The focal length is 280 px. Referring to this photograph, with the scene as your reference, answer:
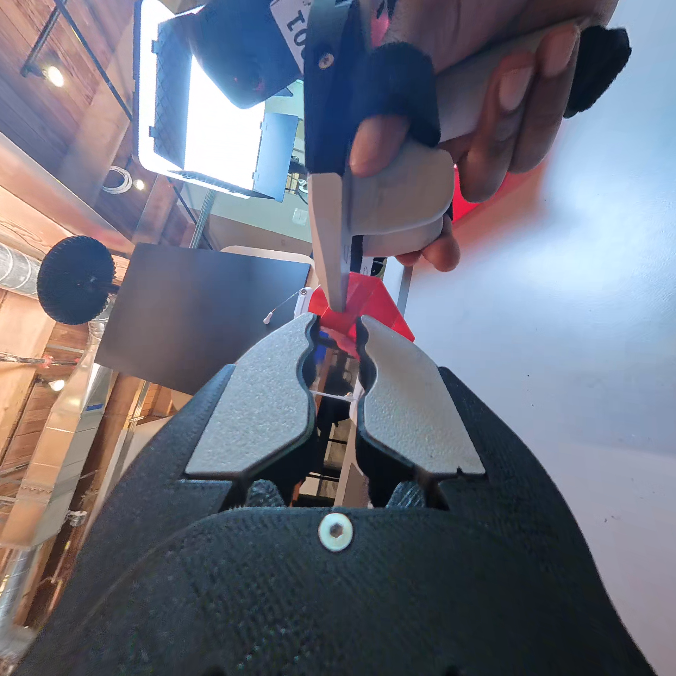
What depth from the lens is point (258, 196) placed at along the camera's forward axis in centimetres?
62.6

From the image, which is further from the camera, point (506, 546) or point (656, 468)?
point (656, 468)

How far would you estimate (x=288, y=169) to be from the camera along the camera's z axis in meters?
0.658

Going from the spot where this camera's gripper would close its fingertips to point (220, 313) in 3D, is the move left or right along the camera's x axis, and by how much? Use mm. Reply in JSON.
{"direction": "left", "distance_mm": 225}

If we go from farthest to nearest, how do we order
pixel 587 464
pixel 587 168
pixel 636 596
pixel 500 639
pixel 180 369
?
pixel 180 369 → pixel 587 168 → pixel 587 464 → pixel 636 596 → pixel 500 639

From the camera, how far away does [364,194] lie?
117 mm

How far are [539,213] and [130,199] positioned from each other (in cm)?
471.4

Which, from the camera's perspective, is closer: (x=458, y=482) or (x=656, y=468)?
(x=458, y=482)

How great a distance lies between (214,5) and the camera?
140 millimetres

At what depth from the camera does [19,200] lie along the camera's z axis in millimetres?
1862

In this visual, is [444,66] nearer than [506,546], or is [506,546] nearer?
[506,546]

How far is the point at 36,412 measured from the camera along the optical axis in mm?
3101

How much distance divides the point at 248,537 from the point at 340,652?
0.068ft

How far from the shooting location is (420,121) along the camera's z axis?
102mm

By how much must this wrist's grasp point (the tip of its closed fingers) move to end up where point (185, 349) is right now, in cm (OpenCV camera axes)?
(-29.7, 3.1, 40.9)

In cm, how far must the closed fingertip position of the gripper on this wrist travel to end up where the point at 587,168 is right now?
18.1

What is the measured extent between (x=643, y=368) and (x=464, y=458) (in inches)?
4.45

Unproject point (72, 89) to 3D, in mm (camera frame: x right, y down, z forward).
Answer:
(-2410, -2253, 2576)

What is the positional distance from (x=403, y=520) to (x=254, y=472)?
3.3 cm

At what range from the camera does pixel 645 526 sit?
0.106 meters

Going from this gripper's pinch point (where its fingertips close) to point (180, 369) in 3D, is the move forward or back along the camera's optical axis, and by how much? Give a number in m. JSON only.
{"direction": "forward", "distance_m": 0.402}

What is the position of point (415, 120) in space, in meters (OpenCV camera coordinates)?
(0.028, -0.078, 0.102)

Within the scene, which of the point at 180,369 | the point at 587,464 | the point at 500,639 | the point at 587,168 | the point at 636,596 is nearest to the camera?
the point at 500,639

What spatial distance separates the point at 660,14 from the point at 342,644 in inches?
11.63

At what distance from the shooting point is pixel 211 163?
1.580 ft

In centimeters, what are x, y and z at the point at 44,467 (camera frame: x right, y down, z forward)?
(-259.0, 114.0, 250.6)
